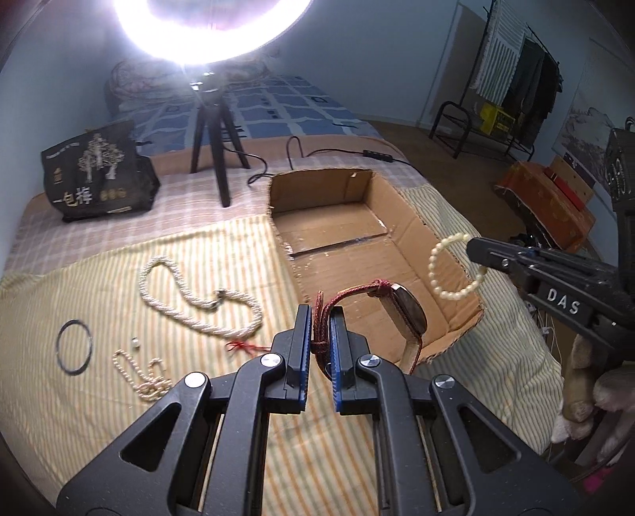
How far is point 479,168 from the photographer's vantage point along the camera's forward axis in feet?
5.12

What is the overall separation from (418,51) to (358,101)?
27.15 inches

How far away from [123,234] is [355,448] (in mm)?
399

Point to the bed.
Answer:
(99, 397)

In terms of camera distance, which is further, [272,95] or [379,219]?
[272,95]

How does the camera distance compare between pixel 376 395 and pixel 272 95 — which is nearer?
pixel 376 395

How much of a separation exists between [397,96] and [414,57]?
0.39 meters

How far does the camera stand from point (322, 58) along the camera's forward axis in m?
1.27

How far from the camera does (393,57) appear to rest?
4.392ft

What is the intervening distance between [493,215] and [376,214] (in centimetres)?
118.9

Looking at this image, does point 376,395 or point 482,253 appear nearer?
point 376,395

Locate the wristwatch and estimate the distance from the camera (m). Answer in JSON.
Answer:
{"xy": [403, 314], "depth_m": 0.108}

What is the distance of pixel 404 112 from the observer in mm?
1762

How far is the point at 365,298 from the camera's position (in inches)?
10.61

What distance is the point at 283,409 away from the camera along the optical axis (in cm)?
6.7

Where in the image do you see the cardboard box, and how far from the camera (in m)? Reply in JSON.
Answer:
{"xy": [394, 196], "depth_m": 0.324}

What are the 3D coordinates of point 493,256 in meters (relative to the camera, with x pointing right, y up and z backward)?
(0.121, -0.004, -0.138)

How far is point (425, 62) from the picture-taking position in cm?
139.1

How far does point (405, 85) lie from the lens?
1553mm

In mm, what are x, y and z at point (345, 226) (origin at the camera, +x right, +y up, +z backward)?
(39, 34, -339)
